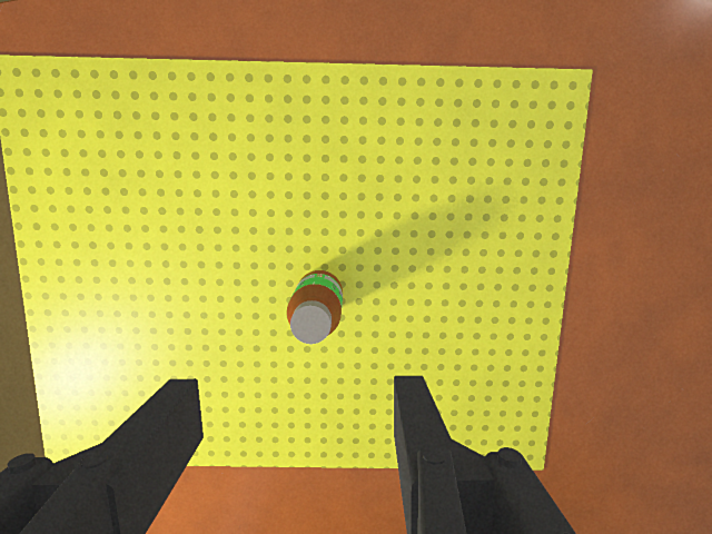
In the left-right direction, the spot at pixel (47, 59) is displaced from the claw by 247 mm left.
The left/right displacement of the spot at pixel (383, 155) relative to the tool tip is 40 mm right.
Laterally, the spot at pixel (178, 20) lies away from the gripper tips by 134 mm left.
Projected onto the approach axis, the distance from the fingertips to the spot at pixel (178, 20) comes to 276 mm.
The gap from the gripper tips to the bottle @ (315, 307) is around 184 mm.
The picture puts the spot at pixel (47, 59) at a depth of 363 mm.
